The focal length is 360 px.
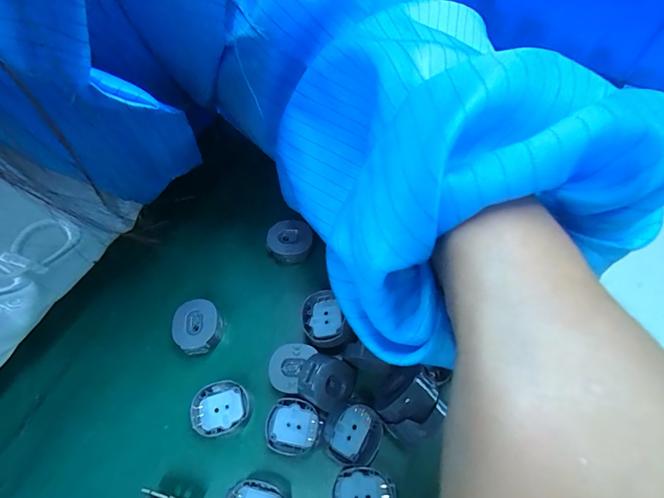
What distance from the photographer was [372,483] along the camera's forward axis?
16.8cm

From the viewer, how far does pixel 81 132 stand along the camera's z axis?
0.134 metres

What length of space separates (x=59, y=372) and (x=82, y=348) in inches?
0.69

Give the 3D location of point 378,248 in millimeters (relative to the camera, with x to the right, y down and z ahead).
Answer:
(11, 0, 82)

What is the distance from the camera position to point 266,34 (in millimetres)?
137

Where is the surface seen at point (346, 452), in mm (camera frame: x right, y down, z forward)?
(7, 97, 171)

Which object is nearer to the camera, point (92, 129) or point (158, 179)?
point (92, 129)

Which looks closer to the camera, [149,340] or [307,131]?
[307,131]

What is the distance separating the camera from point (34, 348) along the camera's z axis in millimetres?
214

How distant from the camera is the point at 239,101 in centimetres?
16.7

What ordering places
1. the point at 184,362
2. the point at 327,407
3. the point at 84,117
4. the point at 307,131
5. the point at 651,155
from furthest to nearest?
1. the point at 184,362
2. the point at 327,407
3. the point at 307,131
4. the point at 84,117
5. the point at 651,155

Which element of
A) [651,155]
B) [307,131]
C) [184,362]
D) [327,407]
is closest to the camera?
[651,155]

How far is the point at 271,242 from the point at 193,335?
0.227 ft

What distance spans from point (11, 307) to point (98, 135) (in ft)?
0.333

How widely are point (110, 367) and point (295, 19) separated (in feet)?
0.680

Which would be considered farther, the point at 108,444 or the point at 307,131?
the point at 108,444

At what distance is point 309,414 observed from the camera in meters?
0.183

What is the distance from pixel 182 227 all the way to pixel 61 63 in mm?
137

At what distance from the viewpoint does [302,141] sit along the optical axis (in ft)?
0.508

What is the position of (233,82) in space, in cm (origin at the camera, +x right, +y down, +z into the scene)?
(-4.4, -7.4, 16.1)

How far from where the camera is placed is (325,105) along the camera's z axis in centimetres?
14.3

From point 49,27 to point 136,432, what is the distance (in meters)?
0.188

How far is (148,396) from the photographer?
20.0 cm
